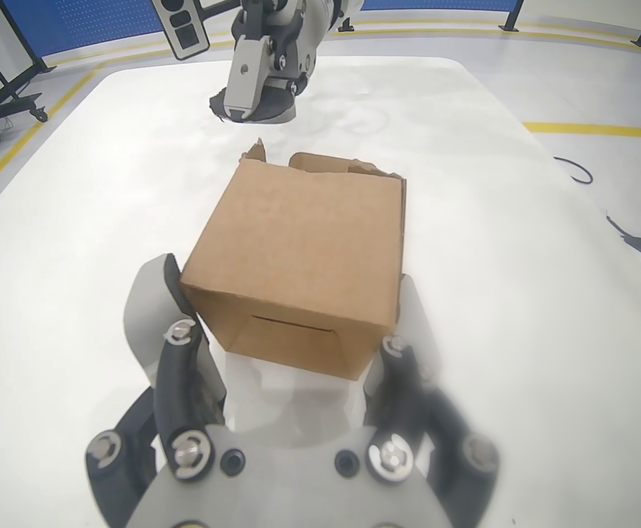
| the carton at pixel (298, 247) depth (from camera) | 4.1 inches |
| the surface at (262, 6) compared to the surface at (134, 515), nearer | the surface at (134, 515) |
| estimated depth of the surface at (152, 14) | 82.8 inches |
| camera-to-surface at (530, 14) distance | 96.2 inches |
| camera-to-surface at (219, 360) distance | 6.1 inches |
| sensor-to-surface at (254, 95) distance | 6.6 inches |
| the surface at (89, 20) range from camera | 79.8 inches |
